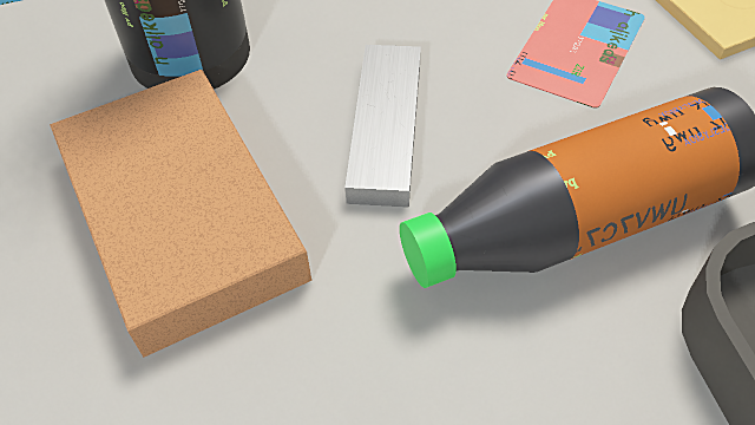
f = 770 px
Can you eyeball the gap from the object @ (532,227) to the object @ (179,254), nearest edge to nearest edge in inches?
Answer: 1.6
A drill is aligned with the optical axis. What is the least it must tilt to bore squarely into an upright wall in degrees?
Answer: 53
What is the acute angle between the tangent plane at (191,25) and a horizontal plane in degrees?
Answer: 90
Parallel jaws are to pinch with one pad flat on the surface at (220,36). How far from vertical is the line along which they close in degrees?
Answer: 90
